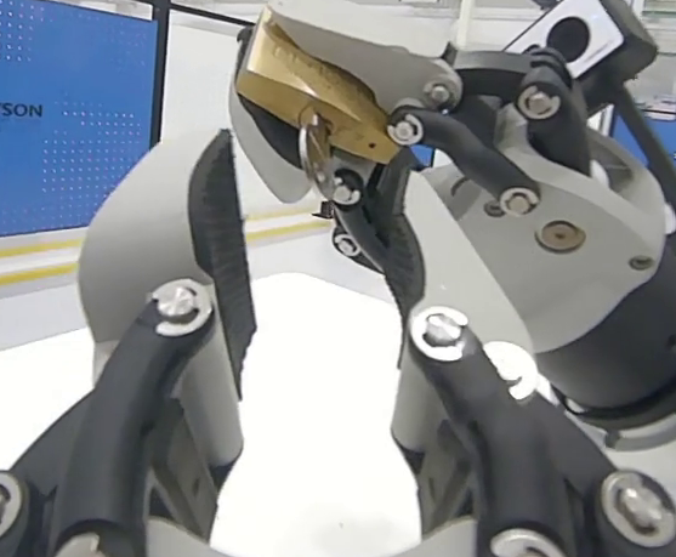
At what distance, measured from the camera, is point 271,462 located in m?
0.411

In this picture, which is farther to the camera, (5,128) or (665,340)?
(5,128)

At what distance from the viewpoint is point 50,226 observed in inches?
92.18

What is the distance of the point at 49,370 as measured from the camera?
1.536 ft

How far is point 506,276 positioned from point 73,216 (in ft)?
8.371

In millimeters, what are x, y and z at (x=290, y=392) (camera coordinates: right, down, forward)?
(-39, 93, 499)

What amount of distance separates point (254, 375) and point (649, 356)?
0.389 meters

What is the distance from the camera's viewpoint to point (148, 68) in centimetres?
248.7

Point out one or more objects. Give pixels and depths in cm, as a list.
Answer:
- lock (314, 89): 13.8 cm

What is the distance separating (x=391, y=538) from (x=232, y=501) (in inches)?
3.82

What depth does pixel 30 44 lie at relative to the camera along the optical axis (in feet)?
6.725

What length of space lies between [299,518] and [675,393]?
0.252m

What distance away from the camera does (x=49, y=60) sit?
2.118 metres

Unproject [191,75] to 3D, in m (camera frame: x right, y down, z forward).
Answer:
(-0.714, -0.977, 2.702)

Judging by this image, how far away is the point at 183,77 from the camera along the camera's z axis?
2.669m

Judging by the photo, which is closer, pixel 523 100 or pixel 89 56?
pixel 523 100

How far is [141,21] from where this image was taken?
2.388 m
